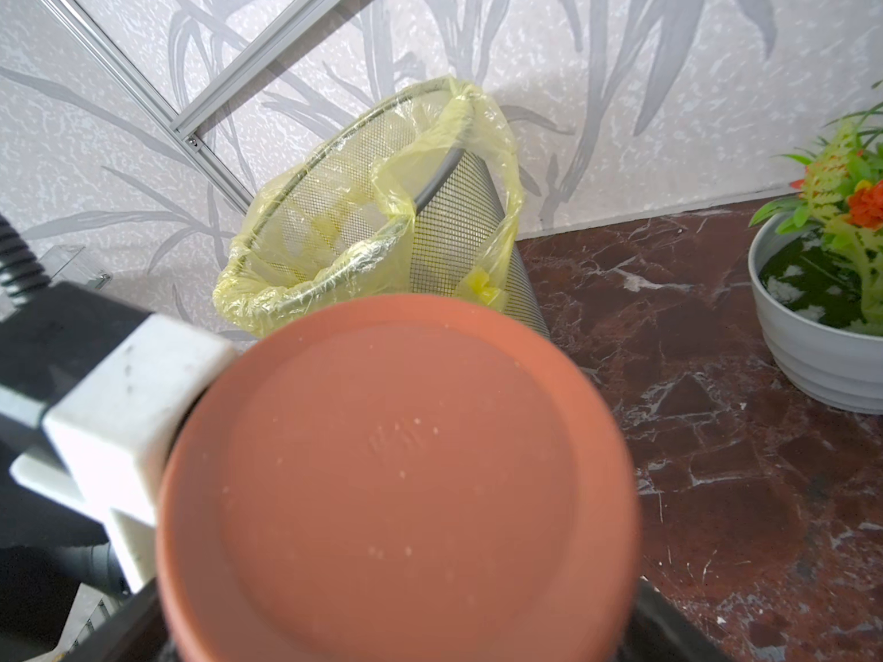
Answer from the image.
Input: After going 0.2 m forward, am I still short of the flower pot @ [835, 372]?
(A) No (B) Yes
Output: (A)
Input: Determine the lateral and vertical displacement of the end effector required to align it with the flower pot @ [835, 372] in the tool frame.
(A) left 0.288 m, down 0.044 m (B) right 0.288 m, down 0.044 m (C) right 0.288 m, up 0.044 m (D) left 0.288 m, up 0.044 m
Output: (B)
